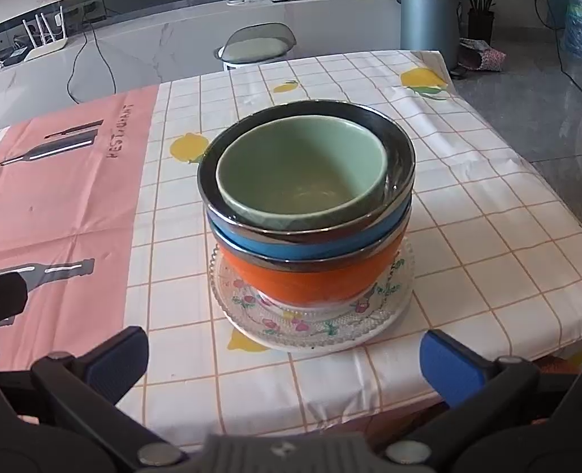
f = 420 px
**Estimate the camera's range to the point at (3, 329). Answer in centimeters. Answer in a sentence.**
Along the camera's viewing axis, the point at (3, 329) is 30.0 cm out.

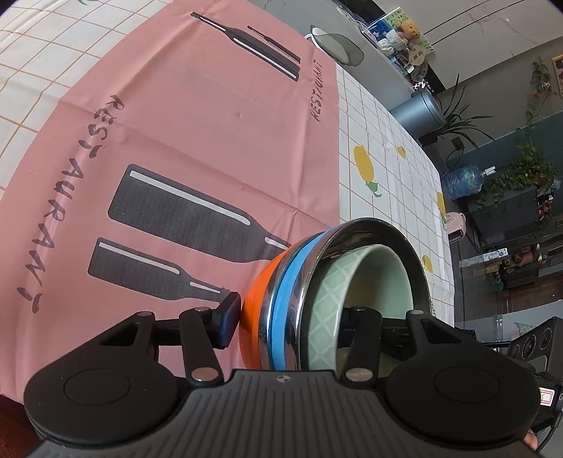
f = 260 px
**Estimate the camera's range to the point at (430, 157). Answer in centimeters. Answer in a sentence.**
Along the camera's viewing axis, the point at (430, 157) is 197.1 cm out.

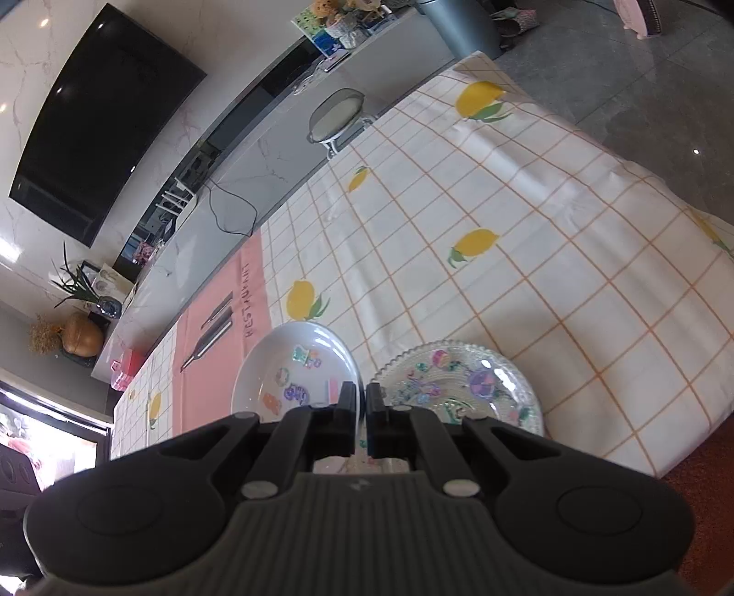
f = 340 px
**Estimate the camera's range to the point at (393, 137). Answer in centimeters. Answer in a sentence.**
Along the camera's viewing axis, the point at (393, 137) is 45.5 cm out.

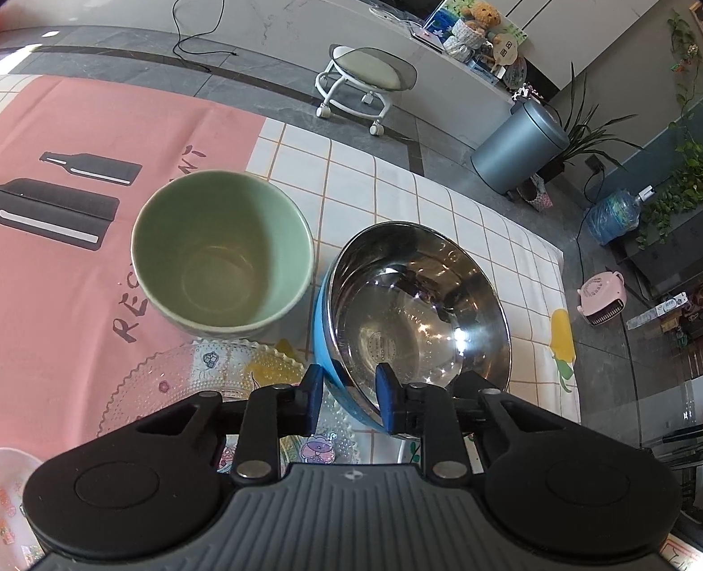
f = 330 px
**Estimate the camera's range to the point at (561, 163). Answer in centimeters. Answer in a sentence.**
Along the camera's viewing axis, the point at (561, 163) is 139.7 cm out.

